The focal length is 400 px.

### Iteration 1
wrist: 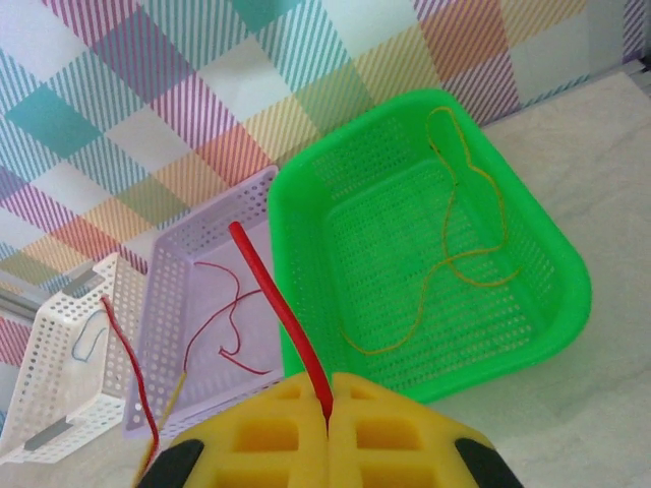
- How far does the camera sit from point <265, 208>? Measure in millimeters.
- 658 millimetres

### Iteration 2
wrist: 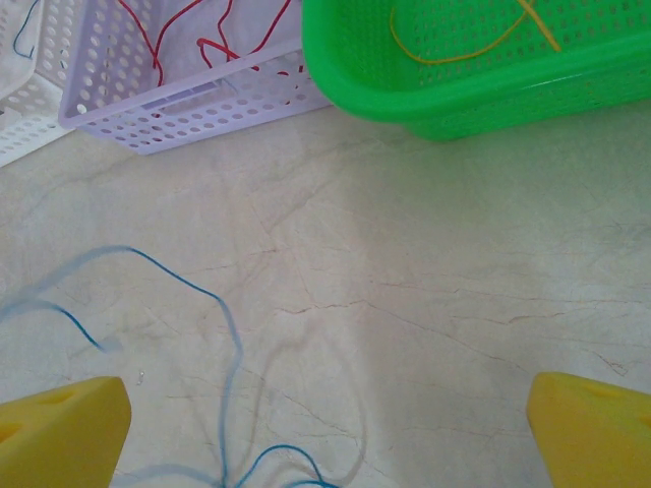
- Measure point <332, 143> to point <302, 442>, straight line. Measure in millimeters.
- 217 millimetres

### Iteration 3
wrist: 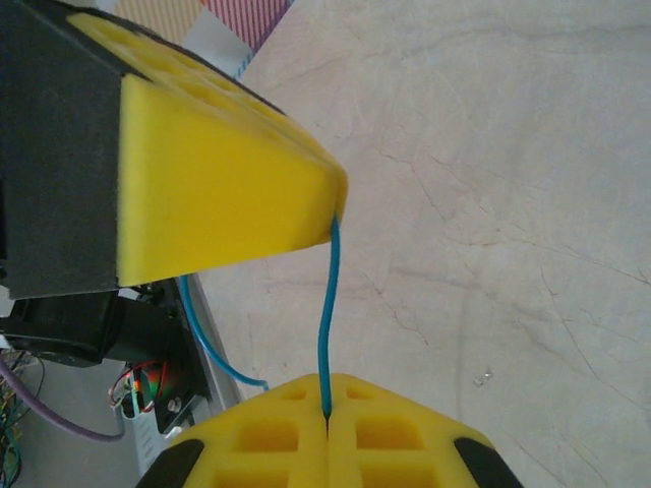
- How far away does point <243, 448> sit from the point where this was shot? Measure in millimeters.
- 70 millimetres
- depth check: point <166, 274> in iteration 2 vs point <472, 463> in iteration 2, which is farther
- point <166, 274> in iteration 2
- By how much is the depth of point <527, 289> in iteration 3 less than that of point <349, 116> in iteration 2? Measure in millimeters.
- 95 millimetres
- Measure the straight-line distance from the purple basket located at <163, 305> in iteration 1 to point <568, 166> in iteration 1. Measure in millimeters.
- 579 millimetres
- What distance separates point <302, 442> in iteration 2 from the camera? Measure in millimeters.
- 263 millimetres
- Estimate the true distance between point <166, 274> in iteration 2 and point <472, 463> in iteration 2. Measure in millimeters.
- 273 millimetres
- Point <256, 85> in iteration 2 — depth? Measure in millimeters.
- 286 millimetres
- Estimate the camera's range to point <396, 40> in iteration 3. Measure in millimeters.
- 369 millimetres
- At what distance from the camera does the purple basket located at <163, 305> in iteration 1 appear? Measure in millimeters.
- 612 millimetres
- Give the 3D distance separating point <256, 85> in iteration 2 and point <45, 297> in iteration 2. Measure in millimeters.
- 318 millimetres
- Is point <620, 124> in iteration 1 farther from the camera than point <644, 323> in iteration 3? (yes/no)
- yes
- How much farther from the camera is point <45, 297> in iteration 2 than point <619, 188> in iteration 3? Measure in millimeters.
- 203 millimetres
